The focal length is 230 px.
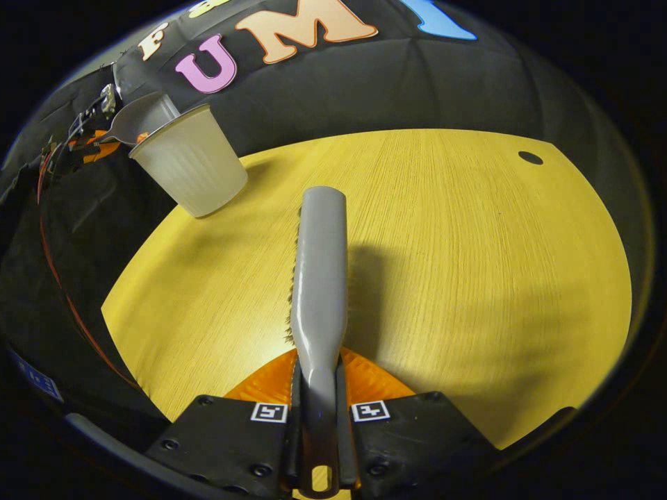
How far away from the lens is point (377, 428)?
0.05 metres

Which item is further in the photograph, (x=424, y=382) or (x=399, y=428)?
(x=424, y=382)

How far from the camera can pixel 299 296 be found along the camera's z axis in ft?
0.39

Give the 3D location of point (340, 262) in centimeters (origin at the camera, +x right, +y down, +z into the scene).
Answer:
(0.4, 0.8, 13.2)

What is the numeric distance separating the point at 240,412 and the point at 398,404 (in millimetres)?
62

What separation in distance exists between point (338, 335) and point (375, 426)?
5.9 centimetres

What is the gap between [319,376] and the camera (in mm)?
99

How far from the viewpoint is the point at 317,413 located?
8.6 centimetres

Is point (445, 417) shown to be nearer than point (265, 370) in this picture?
Yes

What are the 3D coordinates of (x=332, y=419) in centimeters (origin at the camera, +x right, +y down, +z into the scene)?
(0.2, 9.5, 8.4)

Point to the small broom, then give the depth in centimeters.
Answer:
(321,271), 12.6 centimeters

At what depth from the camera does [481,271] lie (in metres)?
0.17

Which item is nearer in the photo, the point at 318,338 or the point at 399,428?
the point at 399,428

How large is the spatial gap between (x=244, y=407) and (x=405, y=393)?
0.07 meters

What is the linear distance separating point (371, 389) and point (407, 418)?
0.03 meters

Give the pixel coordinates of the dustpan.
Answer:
[140, 120]

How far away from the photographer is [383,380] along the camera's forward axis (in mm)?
95

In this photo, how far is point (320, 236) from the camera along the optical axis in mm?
137

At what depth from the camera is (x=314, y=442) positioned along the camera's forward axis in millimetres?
75
